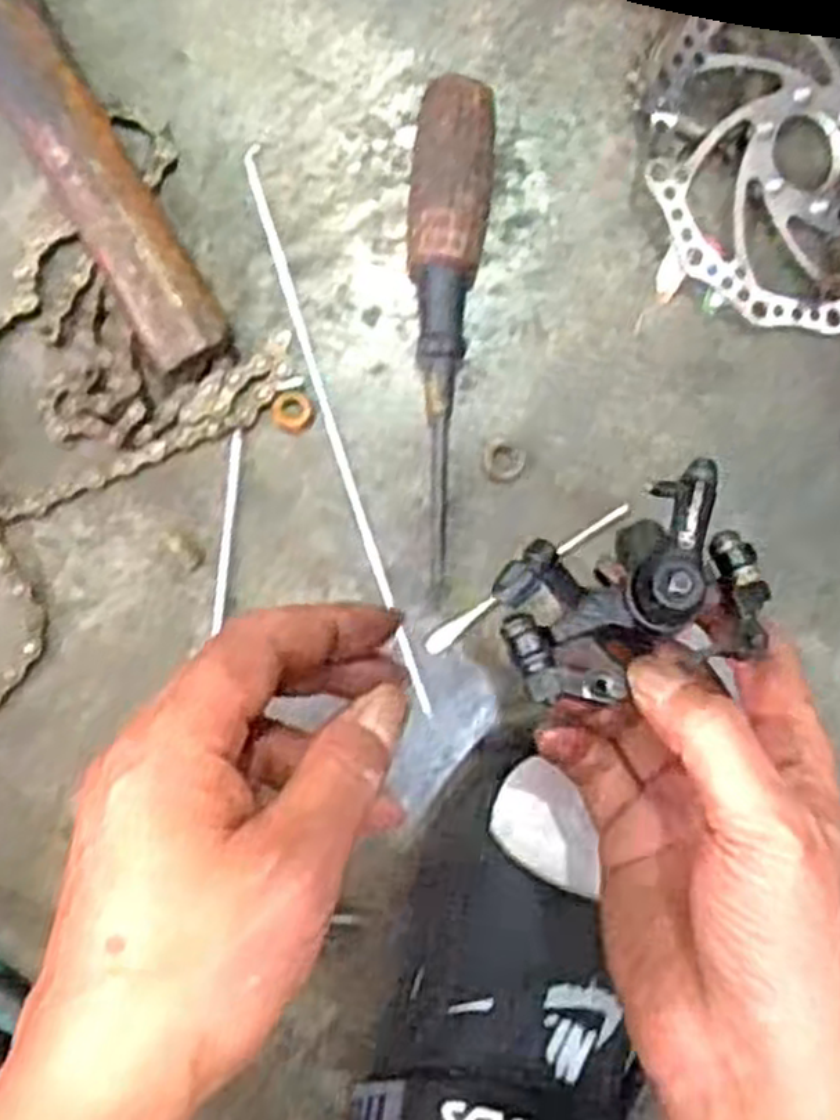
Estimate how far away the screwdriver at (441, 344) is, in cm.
43.6
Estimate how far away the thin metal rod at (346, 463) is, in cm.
44.6
